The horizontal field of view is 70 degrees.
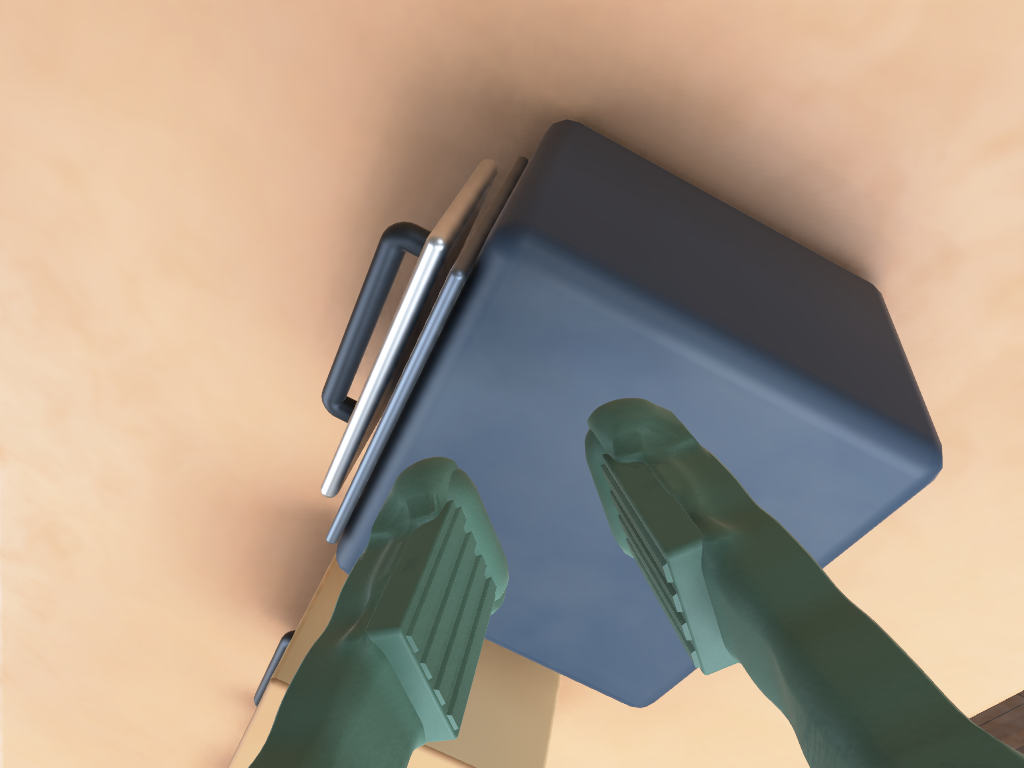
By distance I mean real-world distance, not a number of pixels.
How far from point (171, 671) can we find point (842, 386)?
479 millimetres

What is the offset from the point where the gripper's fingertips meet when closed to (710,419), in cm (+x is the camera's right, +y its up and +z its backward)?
(4.0, 1.3, -3.8)

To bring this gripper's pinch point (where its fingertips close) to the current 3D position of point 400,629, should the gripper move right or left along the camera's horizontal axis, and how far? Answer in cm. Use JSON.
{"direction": "left", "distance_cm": 2.1}

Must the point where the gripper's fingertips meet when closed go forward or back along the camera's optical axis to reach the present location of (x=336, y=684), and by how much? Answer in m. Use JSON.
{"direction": "back", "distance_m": 0.040}

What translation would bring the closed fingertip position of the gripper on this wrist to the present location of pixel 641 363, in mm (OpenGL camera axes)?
(23, 26, -33)

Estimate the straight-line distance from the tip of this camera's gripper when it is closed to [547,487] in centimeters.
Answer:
6.2

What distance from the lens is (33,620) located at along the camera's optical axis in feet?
1.600

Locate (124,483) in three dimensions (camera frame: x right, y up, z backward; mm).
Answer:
(-200, -51, -381)

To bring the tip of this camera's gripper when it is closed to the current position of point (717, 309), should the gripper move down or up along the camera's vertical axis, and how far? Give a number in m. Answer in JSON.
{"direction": "up", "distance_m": 0.038}

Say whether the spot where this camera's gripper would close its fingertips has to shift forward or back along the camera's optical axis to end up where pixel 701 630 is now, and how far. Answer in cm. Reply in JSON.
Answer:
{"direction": "back", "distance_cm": 3.7}

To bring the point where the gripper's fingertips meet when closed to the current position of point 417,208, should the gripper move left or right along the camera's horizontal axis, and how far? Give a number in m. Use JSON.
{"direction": "left", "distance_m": 0.039}

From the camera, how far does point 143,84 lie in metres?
0.250

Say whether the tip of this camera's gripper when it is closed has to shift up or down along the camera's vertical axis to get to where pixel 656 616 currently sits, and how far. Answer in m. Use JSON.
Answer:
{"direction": "down", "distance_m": 0.047}

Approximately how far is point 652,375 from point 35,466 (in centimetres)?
36.1

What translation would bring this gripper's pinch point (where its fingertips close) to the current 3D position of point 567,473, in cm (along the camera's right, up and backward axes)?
(0.8, -0.2, -5.7)

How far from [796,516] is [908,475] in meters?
0.027

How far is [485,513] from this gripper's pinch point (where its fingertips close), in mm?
12

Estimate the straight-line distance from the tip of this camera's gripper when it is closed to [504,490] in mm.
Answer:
66

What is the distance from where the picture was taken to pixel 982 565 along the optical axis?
0.296 m

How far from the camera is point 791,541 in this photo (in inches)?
3.48
